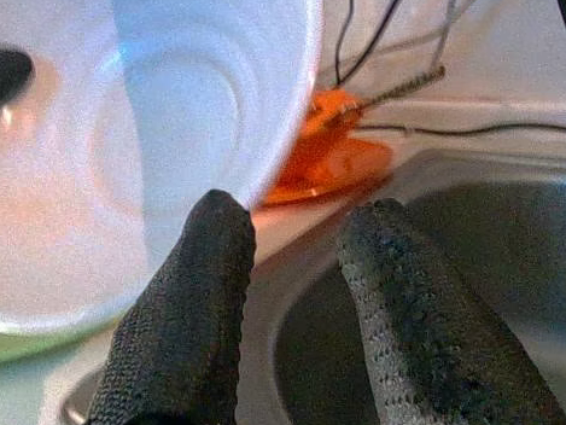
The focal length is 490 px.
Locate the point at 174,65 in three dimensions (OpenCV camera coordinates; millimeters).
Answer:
(-42, -57, 181)

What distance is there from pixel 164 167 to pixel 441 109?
0.407m

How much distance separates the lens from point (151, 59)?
7.25 inches

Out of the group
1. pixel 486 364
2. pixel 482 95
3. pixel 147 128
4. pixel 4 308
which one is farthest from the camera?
pixel 482 95

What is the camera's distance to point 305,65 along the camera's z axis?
0.424ft

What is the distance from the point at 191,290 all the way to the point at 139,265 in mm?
96

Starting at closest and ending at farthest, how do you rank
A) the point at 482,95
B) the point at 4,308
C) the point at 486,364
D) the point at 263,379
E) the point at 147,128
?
the point at 486,364
the point at 4,308
the point at 147,128
the point at 263,379
the point at 482,95

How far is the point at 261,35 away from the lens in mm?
155

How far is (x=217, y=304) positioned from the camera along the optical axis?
2.72 inches

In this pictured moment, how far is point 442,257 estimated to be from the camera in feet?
0.266

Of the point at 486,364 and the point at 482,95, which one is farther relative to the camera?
the point at 482,95

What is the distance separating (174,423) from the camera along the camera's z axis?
58 millimetres

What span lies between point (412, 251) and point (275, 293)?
0.198 meters

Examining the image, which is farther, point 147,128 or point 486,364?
point 147,128

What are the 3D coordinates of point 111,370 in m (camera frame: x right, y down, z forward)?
(-0.022, 0.020, 0.063)

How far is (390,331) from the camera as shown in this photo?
0.073 metres

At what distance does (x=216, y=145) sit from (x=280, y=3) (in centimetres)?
5.2

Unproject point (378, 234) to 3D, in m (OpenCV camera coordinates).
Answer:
(0.017, 0.004, 0.089)

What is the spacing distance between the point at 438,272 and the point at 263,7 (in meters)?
0.110

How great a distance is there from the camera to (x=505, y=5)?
44.0 centimetres

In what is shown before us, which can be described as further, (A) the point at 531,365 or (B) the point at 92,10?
(B) the point at 92,10

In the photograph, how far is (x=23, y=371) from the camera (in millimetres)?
232

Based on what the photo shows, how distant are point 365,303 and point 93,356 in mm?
193
